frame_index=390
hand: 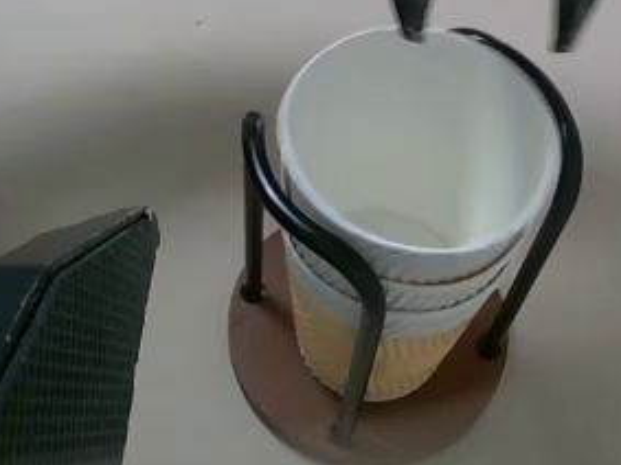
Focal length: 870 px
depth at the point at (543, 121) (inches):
9
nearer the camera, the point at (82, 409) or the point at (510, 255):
point at (82, 409)
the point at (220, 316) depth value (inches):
13
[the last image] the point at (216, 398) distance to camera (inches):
13
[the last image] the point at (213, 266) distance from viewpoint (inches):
14
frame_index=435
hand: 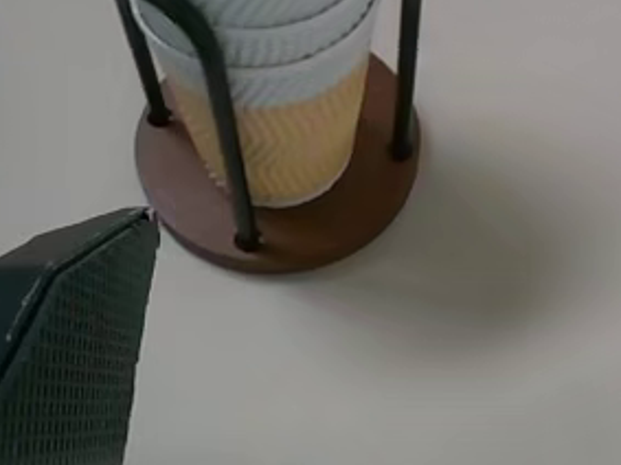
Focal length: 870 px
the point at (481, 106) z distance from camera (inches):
13
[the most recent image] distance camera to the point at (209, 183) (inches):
12
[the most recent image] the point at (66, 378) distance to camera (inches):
3
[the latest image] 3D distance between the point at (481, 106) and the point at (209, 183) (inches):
4
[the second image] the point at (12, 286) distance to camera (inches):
3
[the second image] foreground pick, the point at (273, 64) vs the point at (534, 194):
point at (273, 64)
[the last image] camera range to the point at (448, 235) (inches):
12
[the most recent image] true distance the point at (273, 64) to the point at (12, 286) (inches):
6
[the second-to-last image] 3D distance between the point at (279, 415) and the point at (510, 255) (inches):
5
